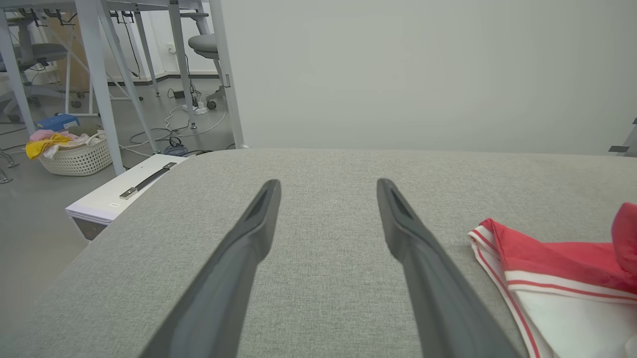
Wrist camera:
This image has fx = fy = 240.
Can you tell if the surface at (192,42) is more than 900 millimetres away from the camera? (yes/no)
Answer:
yes
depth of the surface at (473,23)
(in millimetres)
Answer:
~554 millimetres
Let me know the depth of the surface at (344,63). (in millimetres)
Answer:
~625 millimetres
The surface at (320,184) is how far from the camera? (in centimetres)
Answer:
~36.7 centimetres
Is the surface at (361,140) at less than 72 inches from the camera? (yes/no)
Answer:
yes
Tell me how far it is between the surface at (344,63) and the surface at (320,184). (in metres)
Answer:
~0.399 metres
